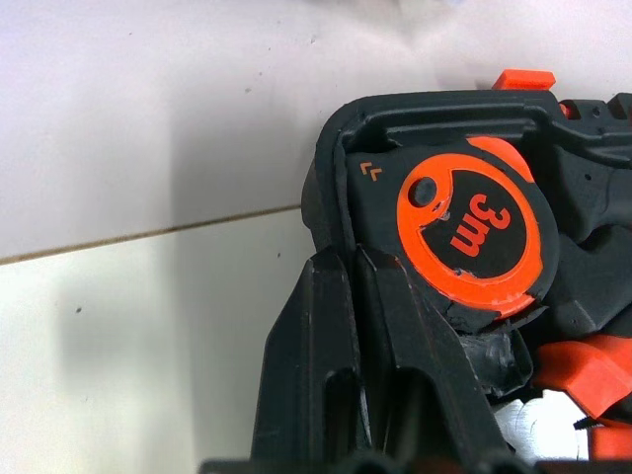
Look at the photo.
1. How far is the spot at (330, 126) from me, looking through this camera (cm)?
11.4 centimeters.
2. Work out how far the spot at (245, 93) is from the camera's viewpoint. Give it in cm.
16.2 centimeters.
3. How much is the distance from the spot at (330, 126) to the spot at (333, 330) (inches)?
2.7 inches.
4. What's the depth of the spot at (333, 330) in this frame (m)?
0.065 meters.
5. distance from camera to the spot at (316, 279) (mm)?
76 millimeters.
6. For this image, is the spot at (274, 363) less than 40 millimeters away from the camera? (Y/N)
N.
